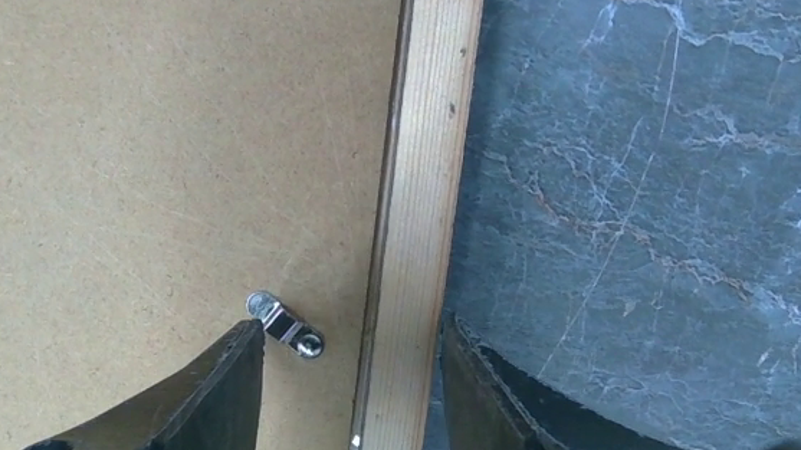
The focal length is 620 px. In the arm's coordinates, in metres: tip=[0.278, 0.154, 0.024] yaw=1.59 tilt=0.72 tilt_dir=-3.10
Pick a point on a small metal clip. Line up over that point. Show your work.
Small metal clip: pixel (299, 335)
Spot straight below the gripper: (353, 315)
Offset right in the picture ≈ -0.014 m
Offset up in the picture ≈ -0.006 m
Picture right, in the arm's axes = (cos(yaw), sin(yaw)) = (cos(1.59), sin(1.59)) = (-0.019, 1.000)
Picture up, in the arm's axes = (-sin(yaw), cos(yaw)) = (-1.000, -0.019)
Move = offset right × picture right + offset up × picture up = -0.014 × (-0.019, 1.000) + (-0.006) × (-1.000, -0.019) = (0.006, -0.014) m
Goal = tip + move = (0.278, 0.154) + (0.006, -0.014) = (0.284, 0.140) m
Distance to move = √(0.006² + (-0.014)²) = 0.015 m
Lined up before moving (within 0.02 m)? 0.015 < 0.02, so yes
